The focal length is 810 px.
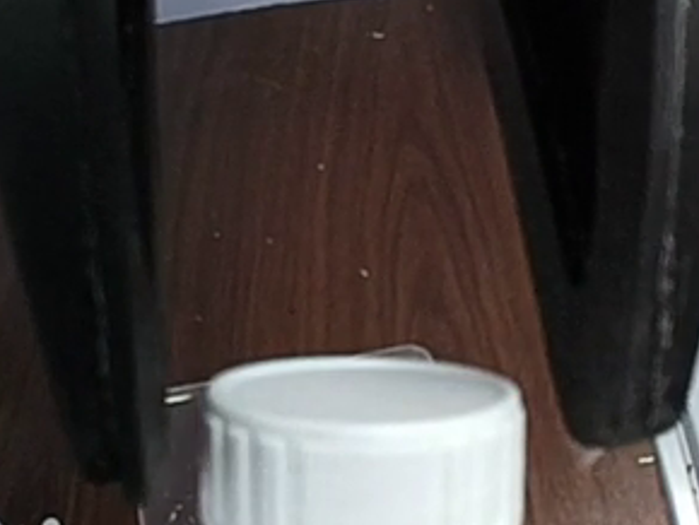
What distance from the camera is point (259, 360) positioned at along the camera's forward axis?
14.81 inches

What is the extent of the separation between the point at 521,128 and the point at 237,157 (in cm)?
40.2

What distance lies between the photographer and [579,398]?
78 millimetres

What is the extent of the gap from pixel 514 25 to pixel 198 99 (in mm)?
461

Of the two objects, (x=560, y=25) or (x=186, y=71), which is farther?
(x=186, y=71)

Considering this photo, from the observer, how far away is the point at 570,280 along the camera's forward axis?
81mm

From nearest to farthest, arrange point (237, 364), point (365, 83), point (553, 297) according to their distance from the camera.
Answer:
point (553, 297) < point (237, 364) < point (365, 83)

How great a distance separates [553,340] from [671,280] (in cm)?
2.2

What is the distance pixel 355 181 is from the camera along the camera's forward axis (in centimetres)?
45.5

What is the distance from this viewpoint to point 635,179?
0.066 meters

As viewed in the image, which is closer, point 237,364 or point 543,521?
point 543,521

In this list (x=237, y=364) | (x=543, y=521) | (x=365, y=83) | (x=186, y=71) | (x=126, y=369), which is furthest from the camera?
(x=186, y=71)

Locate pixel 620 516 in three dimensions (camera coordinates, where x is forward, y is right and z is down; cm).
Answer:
(29.8, 10.7, 10.0)

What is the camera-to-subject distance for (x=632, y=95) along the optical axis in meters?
0.065

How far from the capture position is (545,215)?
0.290 feet

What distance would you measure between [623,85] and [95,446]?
0.175 ft

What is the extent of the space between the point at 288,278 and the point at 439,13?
27.2 centimetres

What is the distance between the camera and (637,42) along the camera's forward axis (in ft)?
0.208

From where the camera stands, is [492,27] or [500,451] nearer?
[500,451]

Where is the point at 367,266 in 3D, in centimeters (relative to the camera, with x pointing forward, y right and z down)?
(40.9, 0.9, 0.2)

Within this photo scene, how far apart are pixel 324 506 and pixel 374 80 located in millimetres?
485

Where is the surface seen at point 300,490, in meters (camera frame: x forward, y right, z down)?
(0.060, -0.004, 0.017)

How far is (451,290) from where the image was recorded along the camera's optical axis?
1.280ft
